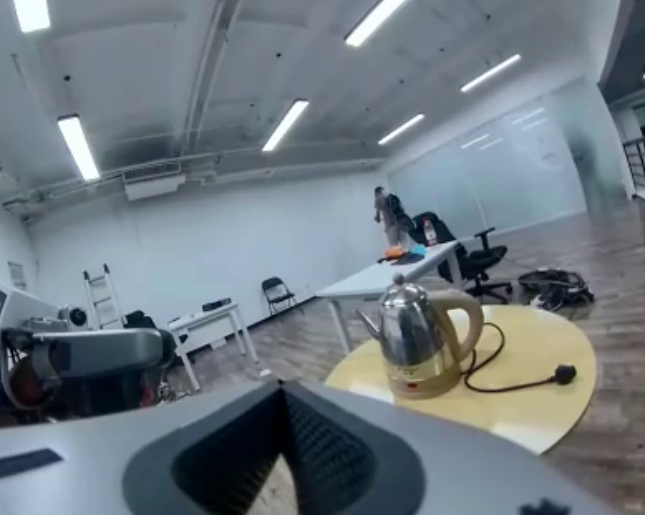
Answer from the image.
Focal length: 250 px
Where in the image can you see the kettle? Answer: x=423, y=325
